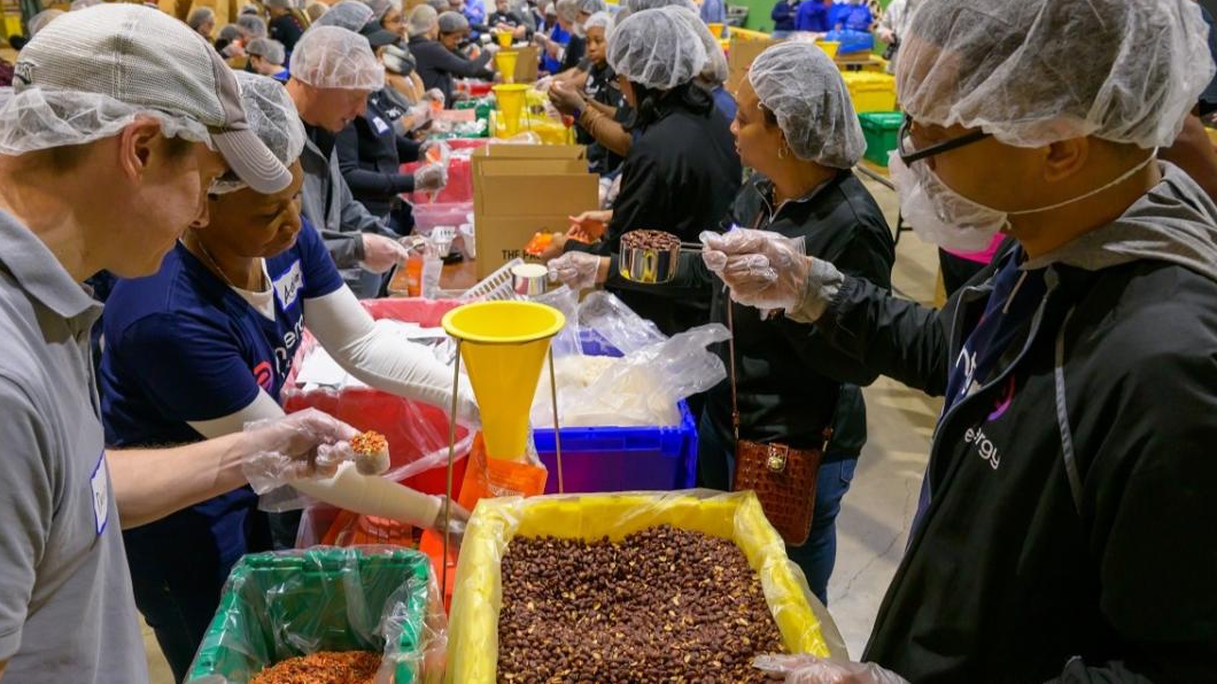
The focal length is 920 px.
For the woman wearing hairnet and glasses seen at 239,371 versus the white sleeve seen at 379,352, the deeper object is the white sleeve.
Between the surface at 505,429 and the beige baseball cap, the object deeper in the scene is the surface at 505,429.
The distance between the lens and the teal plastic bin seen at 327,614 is 1.28 metres.
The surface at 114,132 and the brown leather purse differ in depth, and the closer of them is the surface at 114,132.
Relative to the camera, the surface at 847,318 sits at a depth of 1.32 metres.
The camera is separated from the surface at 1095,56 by 0.83 metres.
